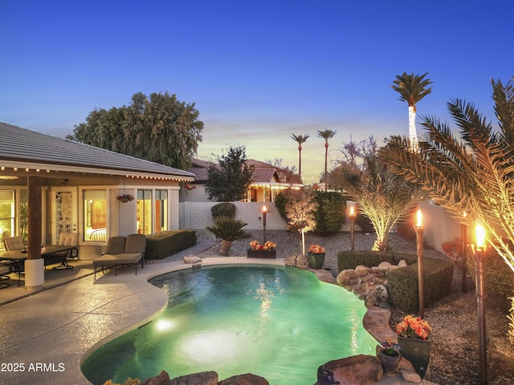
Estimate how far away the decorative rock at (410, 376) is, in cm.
425.4
